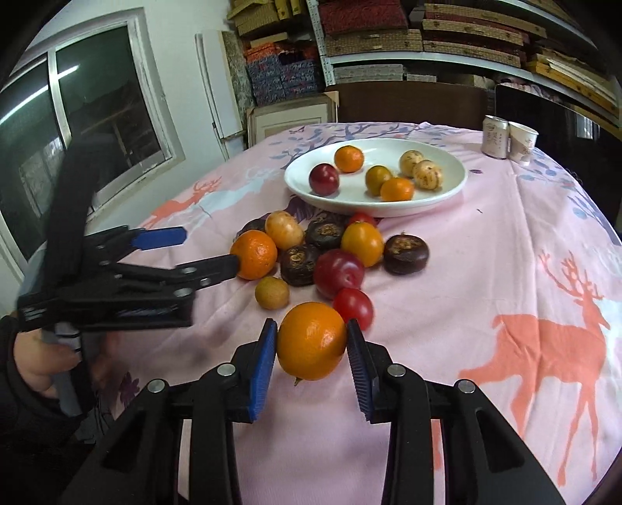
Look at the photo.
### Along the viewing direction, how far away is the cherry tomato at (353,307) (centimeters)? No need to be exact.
About 15 centimeters

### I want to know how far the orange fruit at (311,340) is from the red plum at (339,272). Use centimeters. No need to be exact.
About 7 centimeters

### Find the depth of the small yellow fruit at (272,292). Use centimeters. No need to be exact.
About 18 centimeters

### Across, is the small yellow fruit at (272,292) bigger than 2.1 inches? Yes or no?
No

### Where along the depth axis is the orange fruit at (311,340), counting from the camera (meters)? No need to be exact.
About 0.11 meters

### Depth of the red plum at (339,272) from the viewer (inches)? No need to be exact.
About 7 inches

